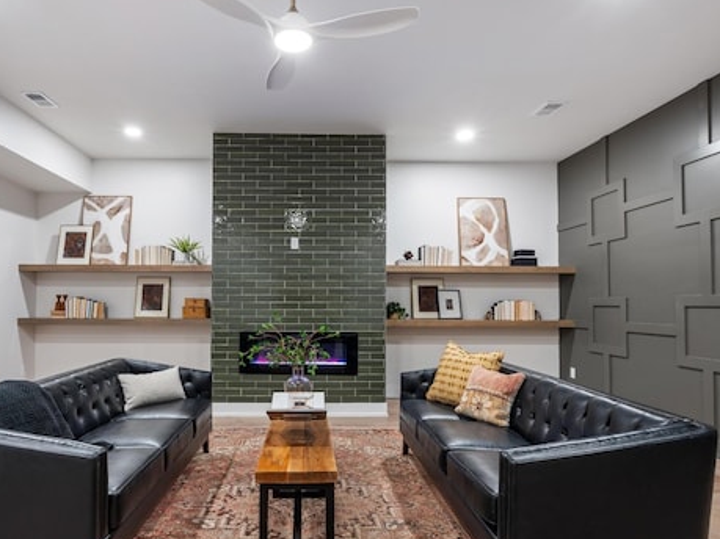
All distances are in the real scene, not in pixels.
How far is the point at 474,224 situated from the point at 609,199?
1482 millimetres

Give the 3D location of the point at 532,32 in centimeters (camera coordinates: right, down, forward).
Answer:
(112, -157, 338)

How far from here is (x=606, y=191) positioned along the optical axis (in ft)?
18.0

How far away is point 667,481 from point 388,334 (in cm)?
424

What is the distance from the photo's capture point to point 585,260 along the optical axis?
5868 mm

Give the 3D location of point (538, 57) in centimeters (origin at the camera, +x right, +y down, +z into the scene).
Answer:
(129, -155, 374)

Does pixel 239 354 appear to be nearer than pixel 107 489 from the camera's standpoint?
No

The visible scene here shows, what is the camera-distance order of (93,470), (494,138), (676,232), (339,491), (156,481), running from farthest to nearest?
(494,138), (676,232), (339,491), (156,481), (93,470)

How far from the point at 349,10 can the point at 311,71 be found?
0.81 meters

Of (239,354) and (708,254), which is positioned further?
(239,354)

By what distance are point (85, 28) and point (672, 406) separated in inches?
218

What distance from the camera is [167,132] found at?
16.4 ft

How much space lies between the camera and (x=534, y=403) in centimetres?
303

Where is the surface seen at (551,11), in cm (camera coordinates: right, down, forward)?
(116, -159, 316)

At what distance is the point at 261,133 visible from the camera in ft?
17.2

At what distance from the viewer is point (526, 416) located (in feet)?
10.0

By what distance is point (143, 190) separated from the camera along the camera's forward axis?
230 inches

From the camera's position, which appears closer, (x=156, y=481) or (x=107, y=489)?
(x=107, y=489)

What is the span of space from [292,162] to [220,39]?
2.06 metres

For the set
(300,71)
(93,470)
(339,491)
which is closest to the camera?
(93,470)

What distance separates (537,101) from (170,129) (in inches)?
142

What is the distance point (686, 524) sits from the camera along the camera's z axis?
183cm

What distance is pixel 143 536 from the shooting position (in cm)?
230
